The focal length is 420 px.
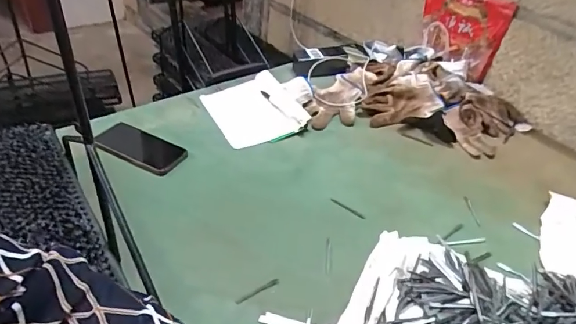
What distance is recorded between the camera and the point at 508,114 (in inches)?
37.20

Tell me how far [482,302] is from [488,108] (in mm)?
523

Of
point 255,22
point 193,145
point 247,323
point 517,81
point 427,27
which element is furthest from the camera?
point 255,22

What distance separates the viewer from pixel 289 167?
2.561ft

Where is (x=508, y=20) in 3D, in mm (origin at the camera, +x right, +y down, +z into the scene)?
(473, -304, 907)

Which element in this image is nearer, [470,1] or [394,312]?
[394,312]

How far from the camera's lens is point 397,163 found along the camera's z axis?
0.798 metres

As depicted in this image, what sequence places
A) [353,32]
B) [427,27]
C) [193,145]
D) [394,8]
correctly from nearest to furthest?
[193,145], [427,27], [394,8], [353,32]

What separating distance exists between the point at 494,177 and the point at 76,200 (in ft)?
2.322

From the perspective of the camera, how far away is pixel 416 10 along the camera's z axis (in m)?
1.100

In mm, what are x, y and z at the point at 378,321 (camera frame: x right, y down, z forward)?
(112, 197, 521)

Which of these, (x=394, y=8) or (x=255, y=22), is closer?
(x=394, y=8)

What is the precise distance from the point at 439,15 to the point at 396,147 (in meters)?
0.409

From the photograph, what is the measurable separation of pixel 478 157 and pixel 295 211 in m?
0.401

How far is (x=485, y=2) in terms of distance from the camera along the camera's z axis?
3.049 feet

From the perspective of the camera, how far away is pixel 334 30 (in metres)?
1.350

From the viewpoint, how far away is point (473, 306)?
0.553 metres

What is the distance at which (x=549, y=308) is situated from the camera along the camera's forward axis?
1.729 feet

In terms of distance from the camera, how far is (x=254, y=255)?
24.61 inches

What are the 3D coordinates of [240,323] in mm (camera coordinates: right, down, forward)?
(-59, 201, 529)

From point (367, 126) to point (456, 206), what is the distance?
0.854 ft

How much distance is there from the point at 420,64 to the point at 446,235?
491 mm

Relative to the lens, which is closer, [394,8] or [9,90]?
[394,8]
